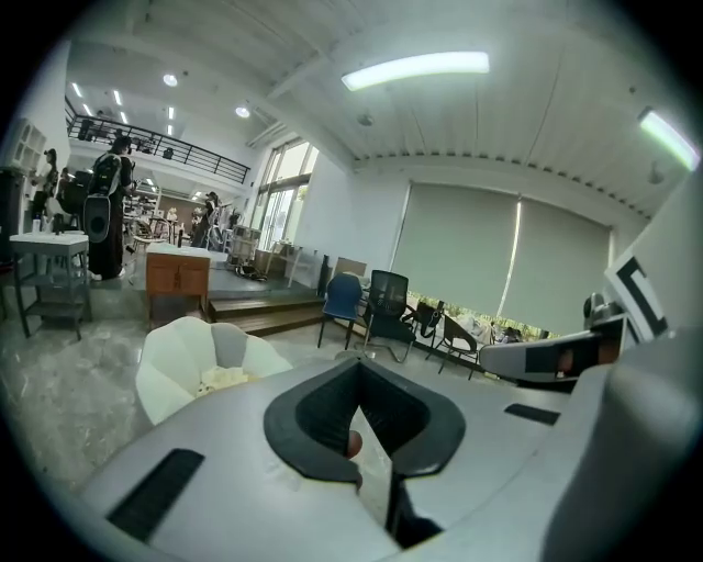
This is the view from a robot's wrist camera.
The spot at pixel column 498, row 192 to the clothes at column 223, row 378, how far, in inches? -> 140 in
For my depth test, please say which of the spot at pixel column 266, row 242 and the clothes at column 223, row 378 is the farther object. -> the spot at pixel column 266, row 242
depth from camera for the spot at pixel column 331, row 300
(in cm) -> 204 cm
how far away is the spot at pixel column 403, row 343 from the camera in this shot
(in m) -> 2.29 m
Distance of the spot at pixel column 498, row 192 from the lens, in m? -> 1.86 m
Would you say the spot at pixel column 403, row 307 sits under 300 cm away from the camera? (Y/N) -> Y
